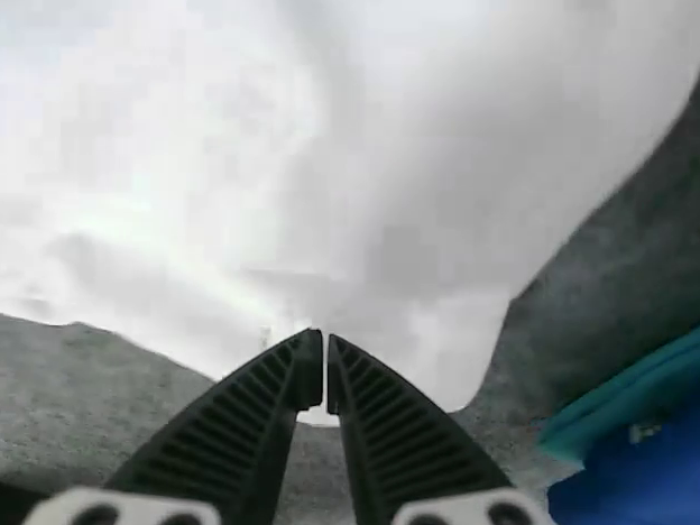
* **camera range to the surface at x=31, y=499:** 278 mm
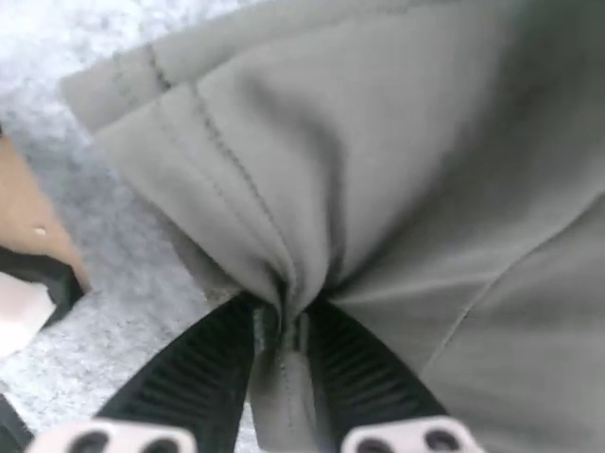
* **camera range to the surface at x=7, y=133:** 94 mm
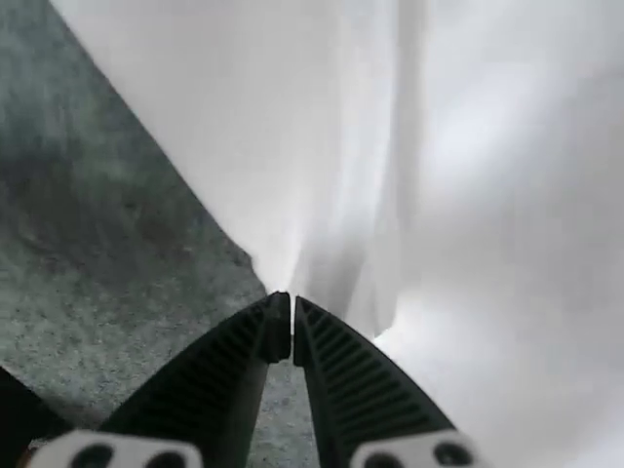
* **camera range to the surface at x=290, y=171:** 152 mm
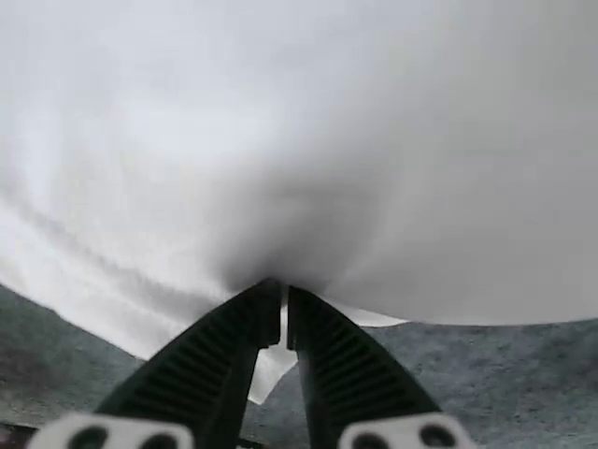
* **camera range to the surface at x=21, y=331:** 164 mm
